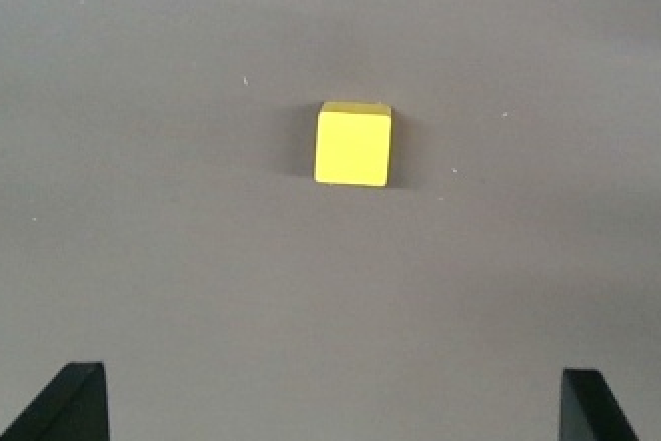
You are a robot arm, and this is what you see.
the block camera depth: 0.520 meters.
